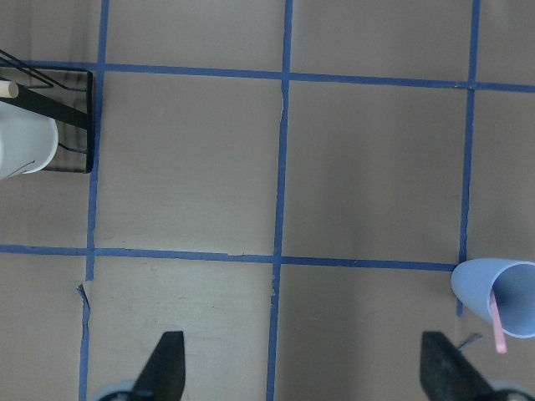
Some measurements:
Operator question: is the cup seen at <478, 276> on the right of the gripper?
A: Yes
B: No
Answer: A
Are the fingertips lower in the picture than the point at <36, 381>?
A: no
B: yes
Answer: A
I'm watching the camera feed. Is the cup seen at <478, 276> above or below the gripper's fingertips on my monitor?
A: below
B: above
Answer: B
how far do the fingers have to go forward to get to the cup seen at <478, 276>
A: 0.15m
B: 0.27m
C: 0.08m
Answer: B
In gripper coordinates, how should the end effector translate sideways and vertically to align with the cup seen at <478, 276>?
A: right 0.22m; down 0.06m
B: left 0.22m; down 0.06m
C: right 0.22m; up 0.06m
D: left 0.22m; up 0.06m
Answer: A
